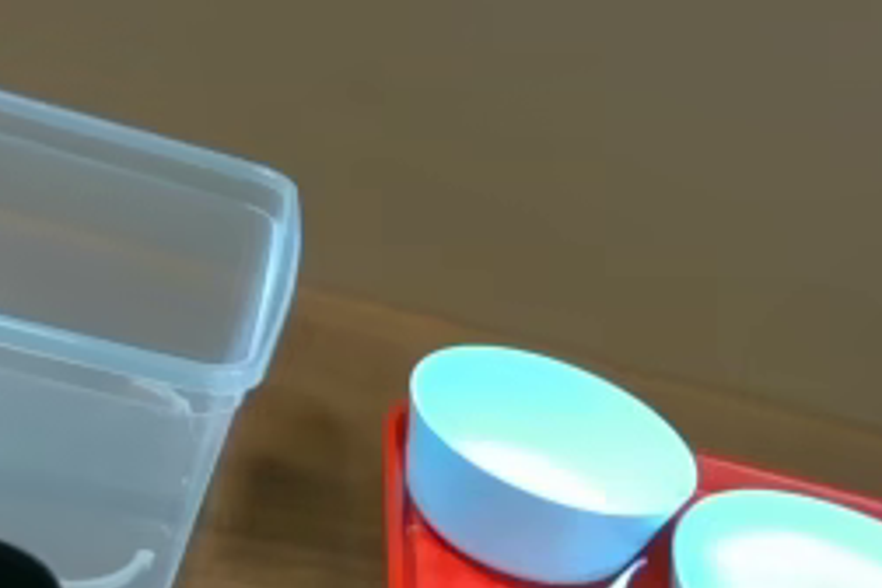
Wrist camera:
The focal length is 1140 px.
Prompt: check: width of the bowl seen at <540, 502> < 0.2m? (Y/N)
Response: Y

